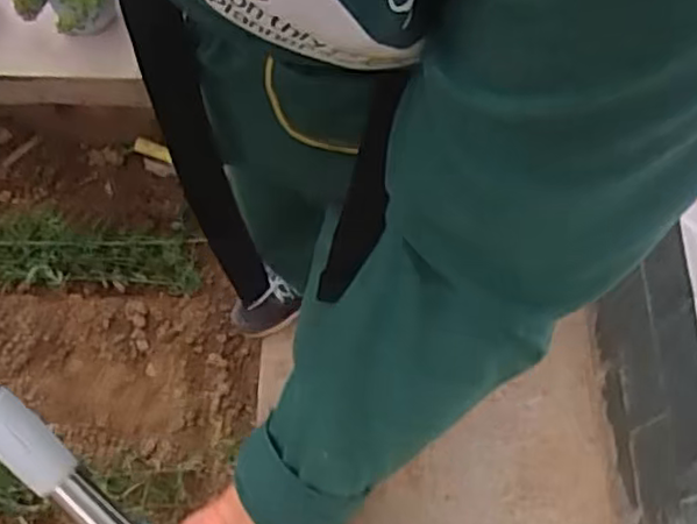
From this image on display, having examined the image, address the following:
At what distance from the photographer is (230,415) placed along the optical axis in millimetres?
1291

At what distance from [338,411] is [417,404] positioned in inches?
1.64

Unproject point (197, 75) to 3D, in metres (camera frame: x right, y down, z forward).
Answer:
(-0.096, -0.116, 0.472)

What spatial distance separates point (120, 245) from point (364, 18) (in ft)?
4.171

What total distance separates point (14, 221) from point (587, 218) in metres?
1.373

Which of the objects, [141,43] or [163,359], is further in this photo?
[163,359]

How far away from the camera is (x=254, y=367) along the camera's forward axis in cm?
131.0

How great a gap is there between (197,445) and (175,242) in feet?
1.312

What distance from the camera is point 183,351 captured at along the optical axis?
4.439ft

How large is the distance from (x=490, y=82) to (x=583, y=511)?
1.246 metres

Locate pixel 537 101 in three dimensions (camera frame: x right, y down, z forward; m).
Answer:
(0.050, -0.043, 0.213)

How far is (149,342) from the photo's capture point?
1.348 meters

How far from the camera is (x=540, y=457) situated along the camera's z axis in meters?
1.312

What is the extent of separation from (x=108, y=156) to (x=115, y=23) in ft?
0.926

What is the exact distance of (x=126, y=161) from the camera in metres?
1.489

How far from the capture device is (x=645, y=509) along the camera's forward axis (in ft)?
3.871

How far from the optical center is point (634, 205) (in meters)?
0.267

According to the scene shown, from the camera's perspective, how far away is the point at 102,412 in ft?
4.265

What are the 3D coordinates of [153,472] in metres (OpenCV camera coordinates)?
(-0.334, 0.358, 1.232)
